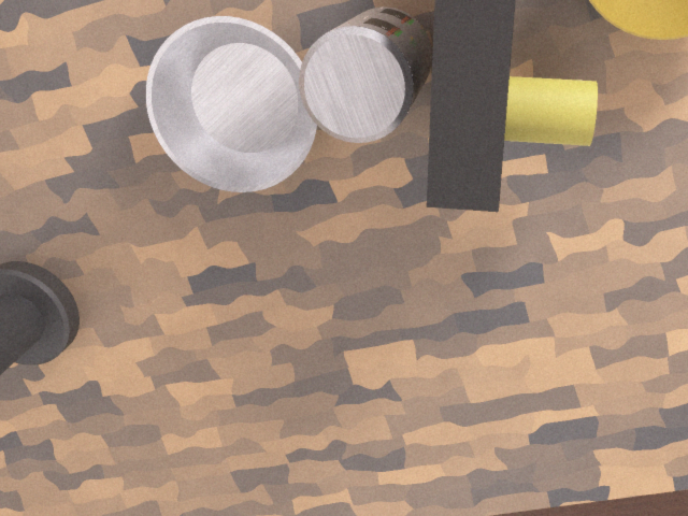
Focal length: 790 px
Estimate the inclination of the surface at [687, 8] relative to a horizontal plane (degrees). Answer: 60
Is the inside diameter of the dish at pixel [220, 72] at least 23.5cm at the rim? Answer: no
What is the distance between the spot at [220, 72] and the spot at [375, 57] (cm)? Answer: 18.1
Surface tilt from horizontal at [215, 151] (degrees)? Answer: 59
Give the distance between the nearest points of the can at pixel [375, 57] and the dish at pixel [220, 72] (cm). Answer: 1.5
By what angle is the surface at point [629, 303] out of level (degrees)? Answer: 0
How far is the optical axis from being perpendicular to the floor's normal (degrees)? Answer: 64
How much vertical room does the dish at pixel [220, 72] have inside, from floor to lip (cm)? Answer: 3.0
